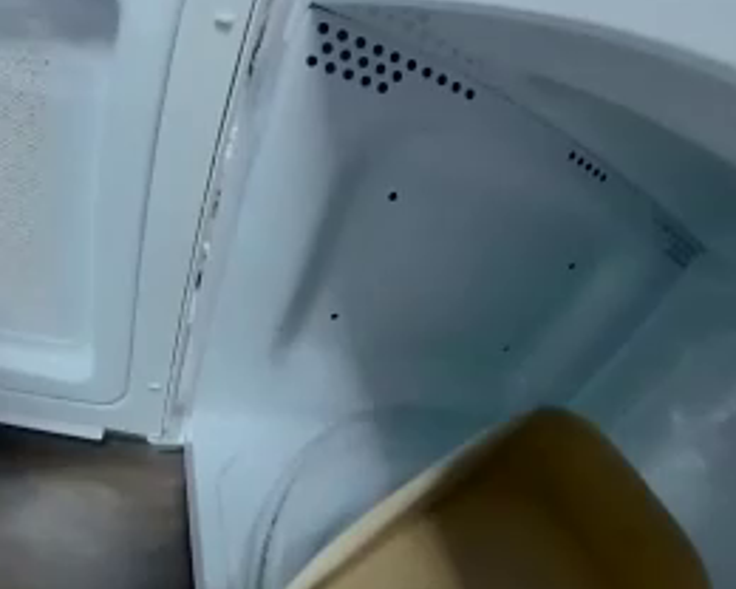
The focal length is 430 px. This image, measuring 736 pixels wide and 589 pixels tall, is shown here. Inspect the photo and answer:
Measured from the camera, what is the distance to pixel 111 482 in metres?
0.18

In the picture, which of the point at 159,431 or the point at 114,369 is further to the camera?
the point at 159,431

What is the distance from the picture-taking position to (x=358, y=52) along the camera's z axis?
13.1 centimetres

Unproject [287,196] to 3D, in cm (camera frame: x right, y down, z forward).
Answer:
(-2.7, -3.5, 15.2)

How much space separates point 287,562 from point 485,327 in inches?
6.79

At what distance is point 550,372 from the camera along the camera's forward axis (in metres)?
0.29

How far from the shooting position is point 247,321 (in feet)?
0.58

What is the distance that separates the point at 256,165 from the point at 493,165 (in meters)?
0.10

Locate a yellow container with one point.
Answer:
[539,547]

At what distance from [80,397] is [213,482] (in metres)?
0.09

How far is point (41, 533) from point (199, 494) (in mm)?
86

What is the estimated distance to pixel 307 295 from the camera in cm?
19.8

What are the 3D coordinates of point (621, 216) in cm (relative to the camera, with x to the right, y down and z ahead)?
(13.4, -4.5, 22.5)

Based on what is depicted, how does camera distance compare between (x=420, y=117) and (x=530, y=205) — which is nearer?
(x=420, y=117)

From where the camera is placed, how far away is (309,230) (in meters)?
0.17

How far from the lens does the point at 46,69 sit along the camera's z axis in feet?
0.39

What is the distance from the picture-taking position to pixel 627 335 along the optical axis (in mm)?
278

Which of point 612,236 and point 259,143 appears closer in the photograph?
point 259,143
